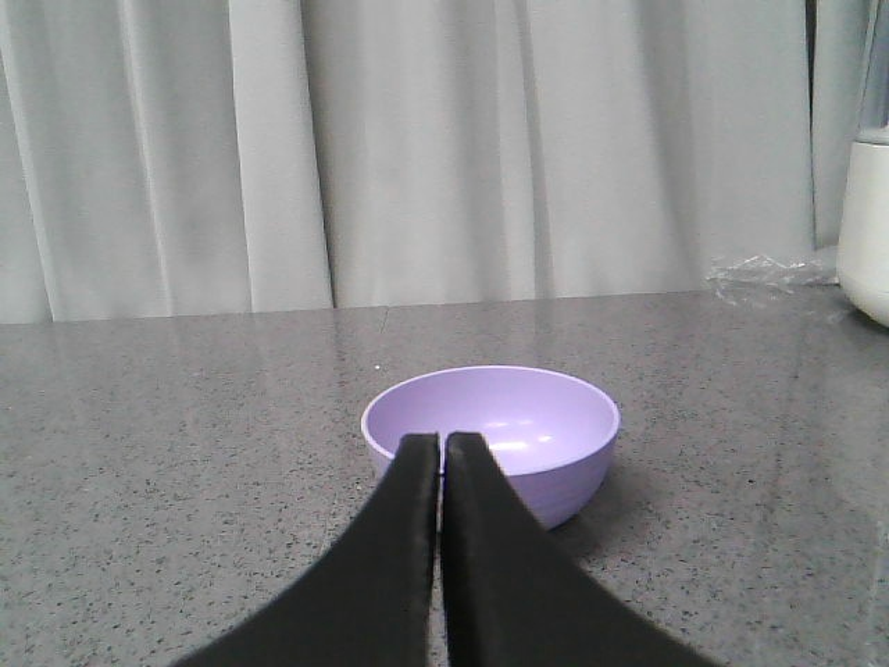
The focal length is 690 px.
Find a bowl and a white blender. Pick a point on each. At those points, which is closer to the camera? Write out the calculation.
Bowl: pixel (547, 424), depth: about 40.2 cm
White blender: pixel (863, 250), depth: about 60.6 cm
Depths: 40.2 < 60.6
Closer to the camera: bowl
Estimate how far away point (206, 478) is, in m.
0.431
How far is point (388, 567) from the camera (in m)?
0.077
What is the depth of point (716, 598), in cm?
30.4
